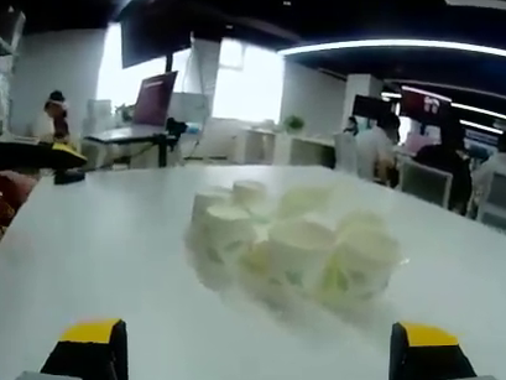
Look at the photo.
Give me the width of the white paper cup located at (302,244), please. (Unit: inches)

~2.3 in

From the camera's point of view, is the white paper cup located at (302,244) or the laptop farther away?

the laptop

